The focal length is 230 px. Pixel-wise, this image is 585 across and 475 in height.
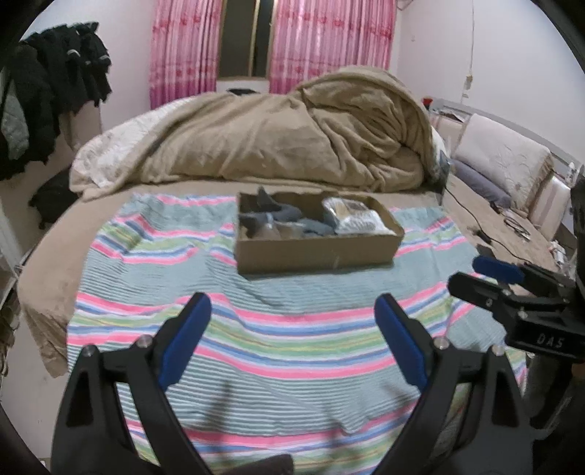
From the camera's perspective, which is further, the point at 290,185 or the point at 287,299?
the point at 290,185

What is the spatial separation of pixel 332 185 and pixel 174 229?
446 mm

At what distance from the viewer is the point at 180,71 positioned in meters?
1.97

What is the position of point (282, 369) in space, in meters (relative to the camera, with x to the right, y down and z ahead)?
(-0.009, 0.149, 0.220)

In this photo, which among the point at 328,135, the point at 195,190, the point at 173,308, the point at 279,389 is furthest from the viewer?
the point at 328,135

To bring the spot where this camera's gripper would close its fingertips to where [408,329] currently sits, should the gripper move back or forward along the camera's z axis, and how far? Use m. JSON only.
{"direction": "back", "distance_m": 0.049}

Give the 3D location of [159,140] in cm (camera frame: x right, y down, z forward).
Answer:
(-39.1, -28.3, 54.0)

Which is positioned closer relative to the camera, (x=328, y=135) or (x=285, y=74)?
(x=328, y=135)

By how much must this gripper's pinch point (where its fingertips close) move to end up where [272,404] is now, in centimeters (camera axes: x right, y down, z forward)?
(-1.6, 12.2, 3.5)

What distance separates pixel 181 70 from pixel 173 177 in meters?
2.56

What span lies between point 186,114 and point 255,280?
615 mm

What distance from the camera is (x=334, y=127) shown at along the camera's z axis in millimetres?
595

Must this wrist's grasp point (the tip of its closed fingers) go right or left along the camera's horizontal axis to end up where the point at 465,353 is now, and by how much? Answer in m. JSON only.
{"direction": "right", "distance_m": 0.069}

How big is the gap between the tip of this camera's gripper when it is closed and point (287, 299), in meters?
0.16

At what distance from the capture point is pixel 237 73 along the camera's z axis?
227.9 cm

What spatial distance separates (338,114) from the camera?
59.9 centimetres

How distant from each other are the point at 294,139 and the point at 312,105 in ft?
0.72

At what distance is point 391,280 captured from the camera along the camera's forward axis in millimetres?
330

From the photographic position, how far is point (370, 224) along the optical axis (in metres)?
0.33

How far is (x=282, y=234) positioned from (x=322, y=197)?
121 mm

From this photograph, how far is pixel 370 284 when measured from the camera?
318 millimetres

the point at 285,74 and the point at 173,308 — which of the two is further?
the point at 285,74

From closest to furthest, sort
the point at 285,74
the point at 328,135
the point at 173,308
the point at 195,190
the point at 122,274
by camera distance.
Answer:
the point at 173,308
the point at 122,274
the point at 195,190
the point at 328,135
the point at 285,74

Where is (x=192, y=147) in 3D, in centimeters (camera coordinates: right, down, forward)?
(-26.8, -24.3, 53.7)

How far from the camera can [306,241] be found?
0.29m

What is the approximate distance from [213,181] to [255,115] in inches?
10.08

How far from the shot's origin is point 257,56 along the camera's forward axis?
2164mm
